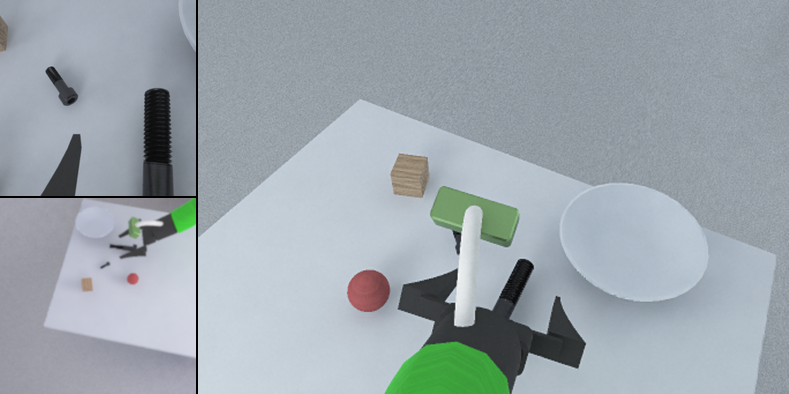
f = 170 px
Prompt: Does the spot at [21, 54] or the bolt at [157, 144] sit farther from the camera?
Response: It would be the spot at [21, 54].

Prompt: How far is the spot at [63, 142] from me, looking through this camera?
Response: The depth is 14.9 centimeters.

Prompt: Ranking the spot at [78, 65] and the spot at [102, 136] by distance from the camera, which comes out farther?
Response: The more distant is the spot at [78, 65].

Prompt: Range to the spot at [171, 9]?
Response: I'd estimate 20.0 centimeters.

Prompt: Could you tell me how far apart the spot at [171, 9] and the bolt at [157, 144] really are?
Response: Roughly 16.5 centimeters in a straight line.

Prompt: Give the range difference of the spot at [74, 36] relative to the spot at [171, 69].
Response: Close to 2.8 centimeters.

